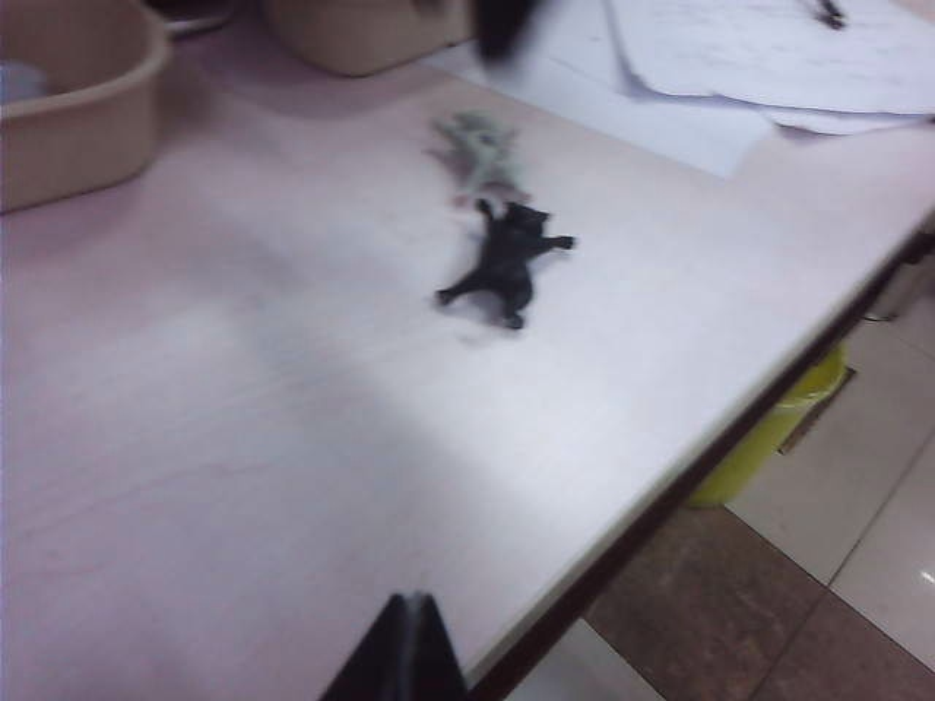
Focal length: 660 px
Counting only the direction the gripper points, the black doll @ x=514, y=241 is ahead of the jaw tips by 176 millimetres.
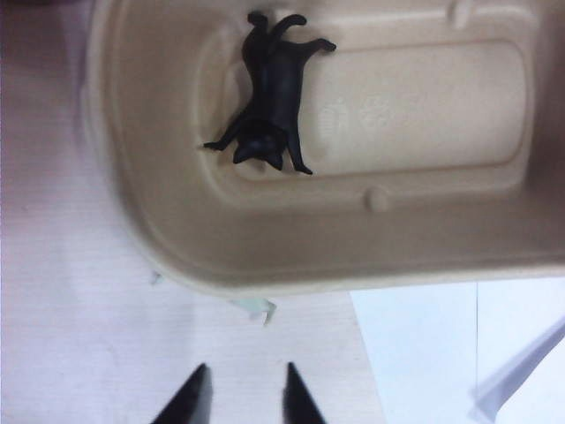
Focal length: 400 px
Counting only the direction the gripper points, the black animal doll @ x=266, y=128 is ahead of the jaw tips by 86 millimetres.
